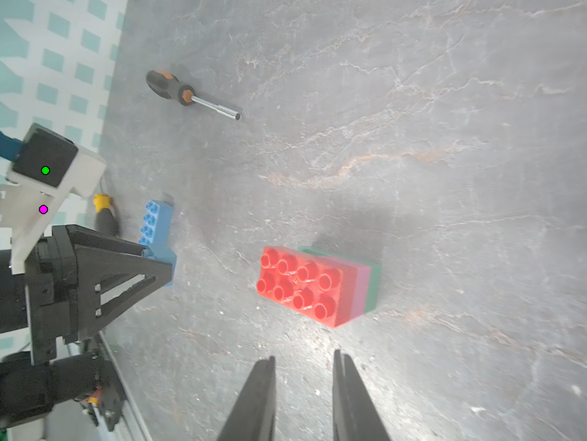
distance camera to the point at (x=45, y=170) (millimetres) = 199
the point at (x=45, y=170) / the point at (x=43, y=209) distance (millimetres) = 27
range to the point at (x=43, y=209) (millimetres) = 204
